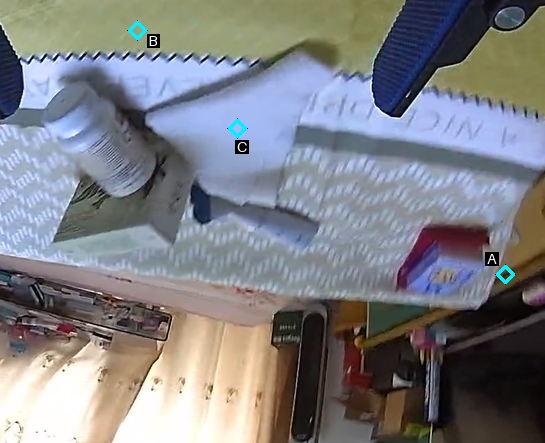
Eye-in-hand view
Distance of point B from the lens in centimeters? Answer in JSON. {"answer_cm": 23.1}
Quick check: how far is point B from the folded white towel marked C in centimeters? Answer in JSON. {"answer_cm": 9.3}
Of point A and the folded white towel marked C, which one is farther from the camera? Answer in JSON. {"answer": "point A"}
